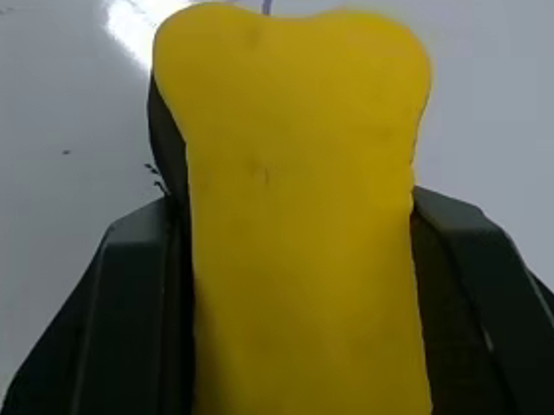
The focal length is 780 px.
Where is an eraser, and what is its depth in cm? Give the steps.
Pixel: (303, 271)
Opposite edges: (194, 308), (415, 300)
Size in pixels = sqrt((415 - 194)^2 + (308 - 300)^2) = 221 px
Real size: about 2.4 cm
Distance = focal length * real size / size in pixels = 780 * 2.4 / 221 = 8.5 cm
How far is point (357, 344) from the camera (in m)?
0.08
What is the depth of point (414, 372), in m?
0.08
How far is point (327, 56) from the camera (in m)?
0.10
